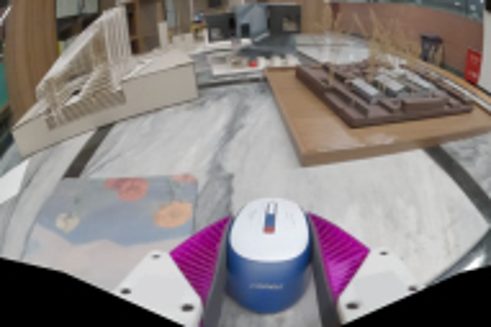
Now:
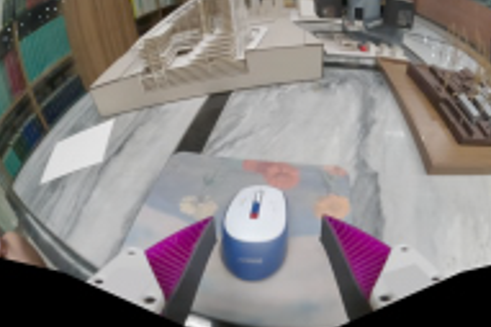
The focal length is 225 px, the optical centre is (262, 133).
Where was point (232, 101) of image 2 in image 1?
[114, 131]
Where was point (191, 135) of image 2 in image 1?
[76, 163]
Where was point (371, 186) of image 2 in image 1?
[222, 189]
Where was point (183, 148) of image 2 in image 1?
[69, 174]
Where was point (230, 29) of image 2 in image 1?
[107, 62]
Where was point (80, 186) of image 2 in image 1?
[5, 214]
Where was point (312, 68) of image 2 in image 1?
[185, 88]
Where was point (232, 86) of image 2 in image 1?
[116, 117]
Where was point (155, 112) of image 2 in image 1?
[56, 148]
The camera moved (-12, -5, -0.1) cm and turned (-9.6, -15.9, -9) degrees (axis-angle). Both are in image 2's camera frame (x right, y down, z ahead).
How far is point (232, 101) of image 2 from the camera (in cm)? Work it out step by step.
In image 1: (114, 131)
Lens distortion: too large to triangulate
Estimated depth ≈ 44.5 cm
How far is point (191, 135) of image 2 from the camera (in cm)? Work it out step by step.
In image 1: (76, 163)
Lens distortion: too large to triangulate
Estimated depth ≈ 37.0 cm
